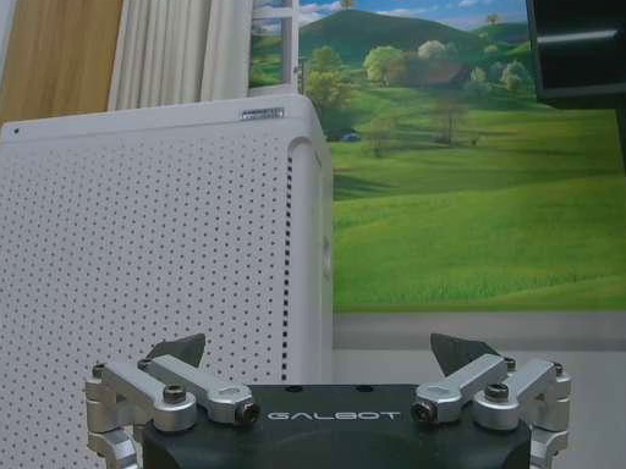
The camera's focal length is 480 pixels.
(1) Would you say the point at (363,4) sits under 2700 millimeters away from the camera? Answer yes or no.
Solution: Yes.
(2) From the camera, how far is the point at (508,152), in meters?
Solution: 1.166 meters or so.
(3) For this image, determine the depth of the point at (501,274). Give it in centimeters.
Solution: Around 110.2 centimeters.
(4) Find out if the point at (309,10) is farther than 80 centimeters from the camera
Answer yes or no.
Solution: Yes.
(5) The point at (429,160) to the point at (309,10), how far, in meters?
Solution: Roughly 0.582 meters.
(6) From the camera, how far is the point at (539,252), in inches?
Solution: Looks like 43.2 inches.
